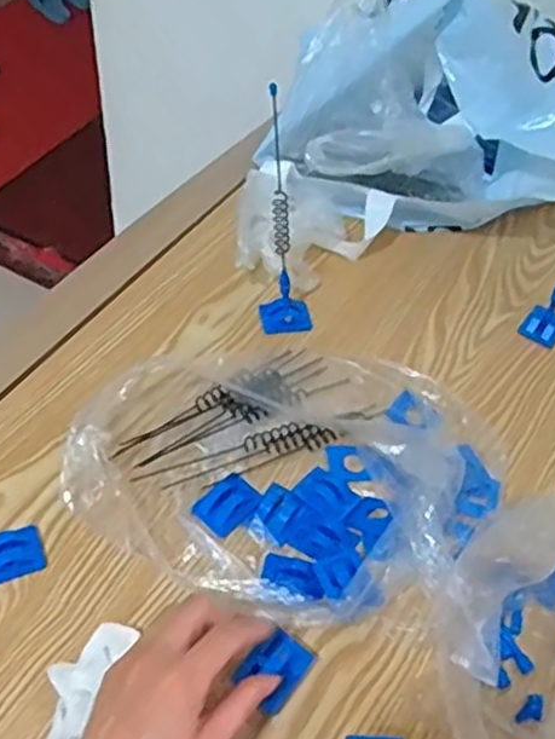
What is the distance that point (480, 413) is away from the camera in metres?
0.64

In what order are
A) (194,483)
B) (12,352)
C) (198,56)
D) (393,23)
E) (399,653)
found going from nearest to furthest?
(399,653)
(194,483)
(12,352)
(393,23)
(198,56)

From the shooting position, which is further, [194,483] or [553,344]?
[553,344]

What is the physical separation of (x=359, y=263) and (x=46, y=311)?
0.992 feet

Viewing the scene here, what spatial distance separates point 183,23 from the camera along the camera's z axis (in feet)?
4.03

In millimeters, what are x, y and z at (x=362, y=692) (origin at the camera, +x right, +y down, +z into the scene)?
(54, 206, 488)

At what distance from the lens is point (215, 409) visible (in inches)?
24.03

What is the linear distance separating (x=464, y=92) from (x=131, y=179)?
779mm

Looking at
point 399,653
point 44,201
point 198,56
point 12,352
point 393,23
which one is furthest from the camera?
point 44,201

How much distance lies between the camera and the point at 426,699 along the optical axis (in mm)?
482

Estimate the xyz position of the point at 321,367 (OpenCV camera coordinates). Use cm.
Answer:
(3.8, -0.2, 66.8)

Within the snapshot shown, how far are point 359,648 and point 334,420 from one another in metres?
0.19

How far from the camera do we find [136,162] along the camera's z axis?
1.40 m

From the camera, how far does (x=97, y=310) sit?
27.51 inches

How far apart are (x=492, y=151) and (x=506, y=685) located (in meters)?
0.58

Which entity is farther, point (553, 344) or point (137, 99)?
point (137, 99)

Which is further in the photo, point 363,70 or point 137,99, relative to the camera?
point 137,99

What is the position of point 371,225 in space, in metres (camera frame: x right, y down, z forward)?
(0.090, -0.138, 0.741)

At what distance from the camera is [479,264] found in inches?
30.53

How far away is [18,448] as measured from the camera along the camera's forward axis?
59.2 cm

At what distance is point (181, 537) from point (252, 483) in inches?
2.65

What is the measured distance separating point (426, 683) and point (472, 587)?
8.0 cm

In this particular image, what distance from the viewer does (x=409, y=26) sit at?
0.75 metres
